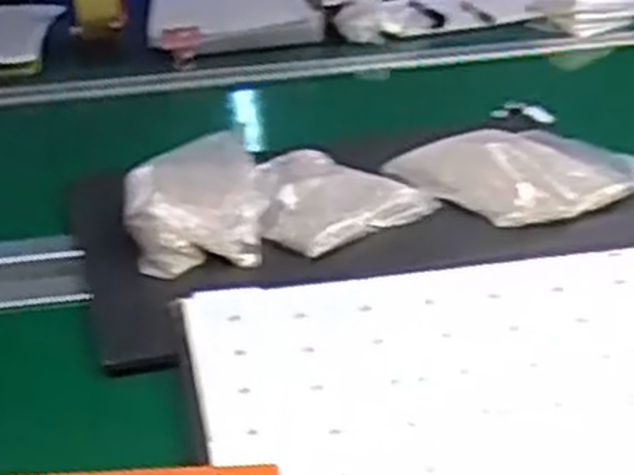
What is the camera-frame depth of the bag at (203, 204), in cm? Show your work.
Edge pixels: (195, 139), (195, 267)
Real size across the line of sight ≈ 11.0 cm
Size in pixels = 267 - 139 = 128 px
Focal length ≈ 1060 px
Distance from the camera = focal length · real size / size in pixels = 1060 · 11.0 / 128 = 91.1 cm
